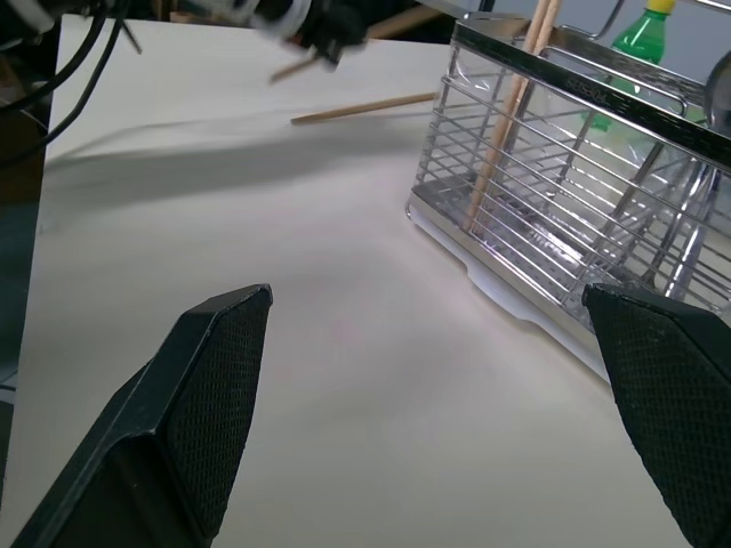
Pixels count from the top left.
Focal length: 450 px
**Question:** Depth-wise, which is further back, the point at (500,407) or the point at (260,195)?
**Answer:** the point at (260,195)

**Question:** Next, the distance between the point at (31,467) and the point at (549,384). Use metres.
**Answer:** 0.253 meters

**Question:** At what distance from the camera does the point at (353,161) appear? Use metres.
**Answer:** 0.424 meters

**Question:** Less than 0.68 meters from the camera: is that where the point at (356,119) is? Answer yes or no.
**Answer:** yes

